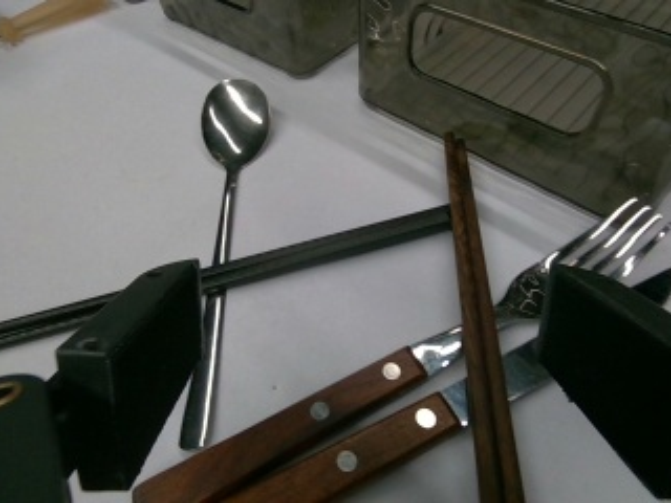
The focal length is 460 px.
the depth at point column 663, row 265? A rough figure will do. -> about 18 centimeters
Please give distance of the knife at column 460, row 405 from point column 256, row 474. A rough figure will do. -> about 7 centimeters
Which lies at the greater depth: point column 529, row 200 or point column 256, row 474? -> point column 529, row 200
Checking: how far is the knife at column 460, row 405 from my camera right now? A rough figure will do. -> about 15 centimeters
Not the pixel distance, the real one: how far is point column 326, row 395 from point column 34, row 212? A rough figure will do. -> about 17 centimeters
